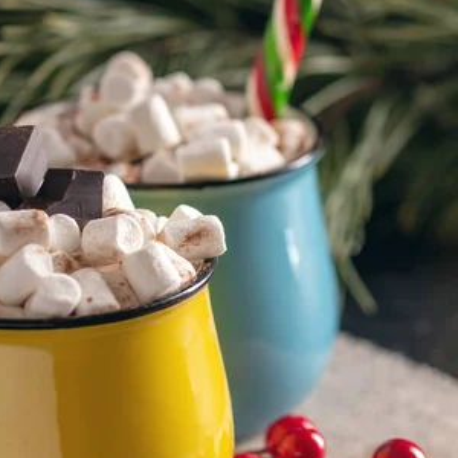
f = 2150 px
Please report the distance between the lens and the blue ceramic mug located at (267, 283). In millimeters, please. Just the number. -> 587
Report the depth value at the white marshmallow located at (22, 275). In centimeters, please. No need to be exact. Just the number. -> 49
